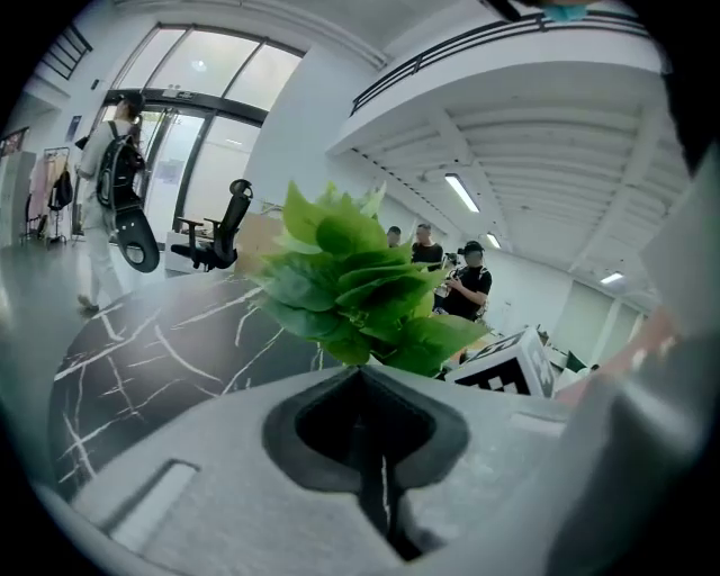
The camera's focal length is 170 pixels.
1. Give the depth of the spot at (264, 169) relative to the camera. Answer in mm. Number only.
2158
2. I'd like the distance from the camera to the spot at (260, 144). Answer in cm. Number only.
196.2
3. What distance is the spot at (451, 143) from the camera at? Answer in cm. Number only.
149.3
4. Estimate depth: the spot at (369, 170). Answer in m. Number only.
3.067
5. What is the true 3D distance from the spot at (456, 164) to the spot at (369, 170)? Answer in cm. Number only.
168.6
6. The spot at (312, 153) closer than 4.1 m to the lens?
Yep
